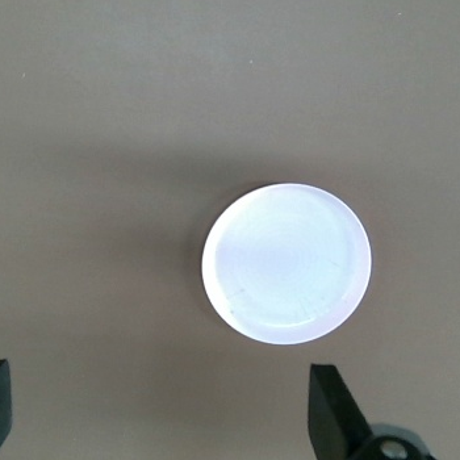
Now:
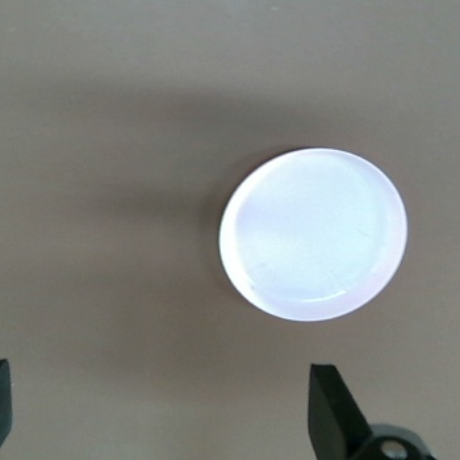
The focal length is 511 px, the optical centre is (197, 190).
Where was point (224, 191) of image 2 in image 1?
[206, 224]
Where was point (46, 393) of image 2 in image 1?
[38, 412]
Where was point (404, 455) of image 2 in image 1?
on the gripper
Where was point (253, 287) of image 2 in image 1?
[232, 311]
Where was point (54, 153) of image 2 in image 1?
[55, 184]
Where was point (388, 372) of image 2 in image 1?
[360, 397]
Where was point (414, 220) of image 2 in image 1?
[379, 252]
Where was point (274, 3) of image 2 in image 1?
[250, 58]
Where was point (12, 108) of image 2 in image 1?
[20, 144]
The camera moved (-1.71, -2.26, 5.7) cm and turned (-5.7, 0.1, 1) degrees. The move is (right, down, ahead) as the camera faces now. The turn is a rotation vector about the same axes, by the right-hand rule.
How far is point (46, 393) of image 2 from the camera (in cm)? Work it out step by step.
In image 1: (38, 412)
Lens distortion: small
With the camera's turn undone = (38, 412) rotated by (5.7, -0.1, -1) degrees = (46, 357)
Parallax in y = 357 − 393 = -36 px
Pixels from centre = 357 − 190 = 167 px
Depth = (focal length × move down − pixels from centre × move ahead) ÷ parallax = (511 × (-2.26) − 167 × 5.7) ÷ (-36) = (-1154.86 − 951.9) ÷ (-36) = -2106.76 ÷ (-36) = 58.5 cm
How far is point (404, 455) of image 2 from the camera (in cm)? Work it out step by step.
In image 1: it moves with the camera, so can't triangulate
Estimated depth ≈ 10.2 cm
